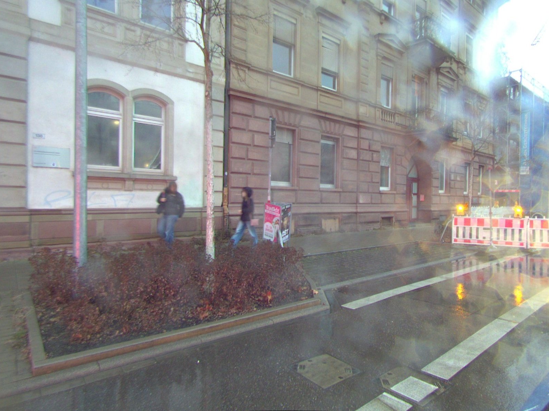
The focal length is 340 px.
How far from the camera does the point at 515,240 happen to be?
10.6 metres

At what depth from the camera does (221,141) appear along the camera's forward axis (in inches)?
393

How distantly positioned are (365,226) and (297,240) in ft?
14.7

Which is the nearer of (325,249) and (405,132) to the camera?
(325,249)

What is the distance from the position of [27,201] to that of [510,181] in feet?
94.1

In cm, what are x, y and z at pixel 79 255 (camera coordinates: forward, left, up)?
(755, 420, -104)

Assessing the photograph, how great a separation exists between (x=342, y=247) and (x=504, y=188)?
19041 millimetres

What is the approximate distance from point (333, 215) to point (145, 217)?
6904mm

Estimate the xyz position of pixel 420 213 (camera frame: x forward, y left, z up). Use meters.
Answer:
(18.03, -7.88, -0.42)

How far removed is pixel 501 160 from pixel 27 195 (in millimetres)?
26628

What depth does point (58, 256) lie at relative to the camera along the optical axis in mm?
5076

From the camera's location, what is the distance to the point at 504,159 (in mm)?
23827

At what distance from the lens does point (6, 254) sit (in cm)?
708

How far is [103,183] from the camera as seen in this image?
27.0 feet

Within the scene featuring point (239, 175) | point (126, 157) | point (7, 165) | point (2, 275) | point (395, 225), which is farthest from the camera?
point (395, 225)

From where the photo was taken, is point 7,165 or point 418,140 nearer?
point 7,165

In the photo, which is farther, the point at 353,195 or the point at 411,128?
the point at 411,128

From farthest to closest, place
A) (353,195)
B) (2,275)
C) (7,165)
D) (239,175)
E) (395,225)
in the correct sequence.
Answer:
1. (395,225)
2. (353,195)
3. (239,175)
4. (7,165)
5. (2,275)

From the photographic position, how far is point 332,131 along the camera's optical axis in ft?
42.1

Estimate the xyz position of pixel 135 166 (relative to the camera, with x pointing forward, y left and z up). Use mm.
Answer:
(8873, 3545, 950)

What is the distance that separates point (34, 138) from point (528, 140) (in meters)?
25.8

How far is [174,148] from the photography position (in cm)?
925

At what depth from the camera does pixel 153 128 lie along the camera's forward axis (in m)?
9.07
